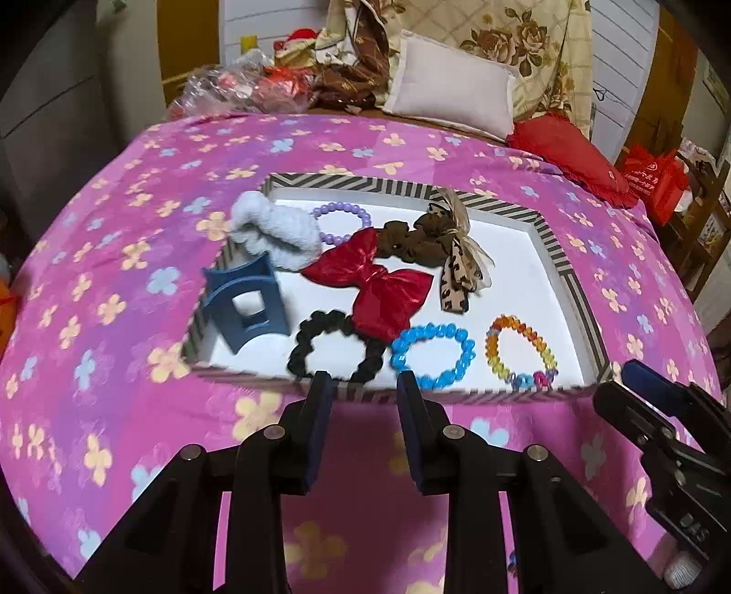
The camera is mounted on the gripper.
1. So how far away from us is pixel (506, 236) in this picture?
A. 15.1 centimeters B. 30.3 centimeters
B
2. The white pillow near (453, 87): how much farther than the red cushion near (571, 155)?
A. 5.3 centimeters B. 10.7 centimeters
B
3. Please tell me the depth of pixel (378, 475) as seen from the camera.
A. 24.3 centimeters B. 15.4 centimeters
B
4. Order pixel (507, 234) and the pale fluffy scrunchie near (274, 231) by distance to the camera: which is closest?
A. the pale fluffy scrunchie near (274, 231) B. pixel (507, 234)
A
5. Range to the black scrunchie near (301, 347)?
A. 40.0 centimeters B. 83.8 centimeters C. 19.1 centimeters
C
